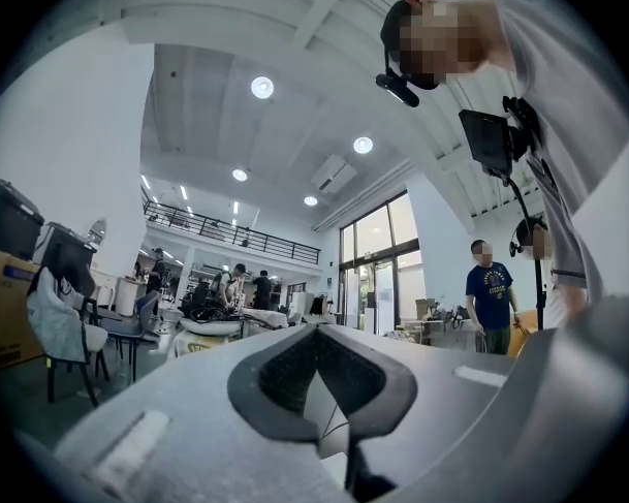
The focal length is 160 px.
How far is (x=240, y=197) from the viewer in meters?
6.075

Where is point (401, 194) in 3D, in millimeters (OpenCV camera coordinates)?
(2864, -1875, 4602)

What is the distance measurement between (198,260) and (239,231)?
6.818 ft

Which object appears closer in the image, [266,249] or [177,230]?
[177,230]

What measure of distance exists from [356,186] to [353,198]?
26.59 inches

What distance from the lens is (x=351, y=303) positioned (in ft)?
16.337

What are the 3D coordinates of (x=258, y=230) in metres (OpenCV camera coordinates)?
(-2.492, -0.925, 6.711)

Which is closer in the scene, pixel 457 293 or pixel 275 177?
pixel 457 293

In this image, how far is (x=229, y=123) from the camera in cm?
390.9

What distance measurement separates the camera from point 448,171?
141.5cm

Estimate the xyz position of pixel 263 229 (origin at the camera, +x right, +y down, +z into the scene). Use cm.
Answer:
(-228.0, -98.0, 680.2)

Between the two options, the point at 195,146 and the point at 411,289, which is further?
the point at 195,146

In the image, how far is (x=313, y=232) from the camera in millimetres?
7601

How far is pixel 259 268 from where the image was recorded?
20.537ft

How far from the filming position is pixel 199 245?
4.817 meters

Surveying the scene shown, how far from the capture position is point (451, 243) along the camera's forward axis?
2.707 metres

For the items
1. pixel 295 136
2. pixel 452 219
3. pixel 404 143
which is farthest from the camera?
pixel 295 136

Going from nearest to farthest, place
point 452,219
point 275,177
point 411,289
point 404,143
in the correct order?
point 404,143 → point 452,219 → point 411,289 → point 275,177

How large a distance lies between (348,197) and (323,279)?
351.2 centimetres

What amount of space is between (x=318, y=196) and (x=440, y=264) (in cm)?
518.0

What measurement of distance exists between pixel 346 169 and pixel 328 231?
3.086m

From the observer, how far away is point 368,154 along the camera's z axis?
14.972ft

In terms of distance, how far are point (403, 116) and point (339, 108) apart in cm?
362.6
